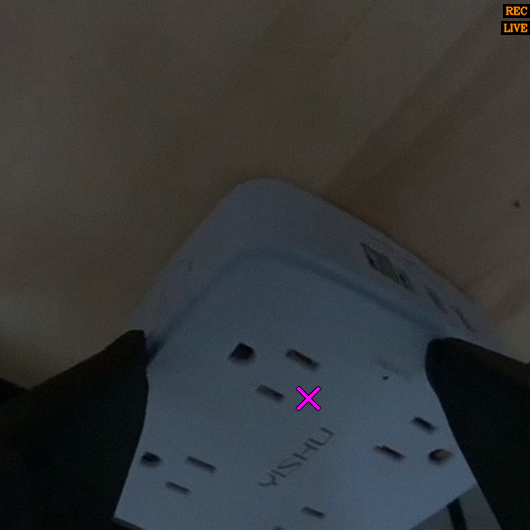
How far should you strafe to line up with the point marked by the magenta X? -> Right by 0.5 centimetres.
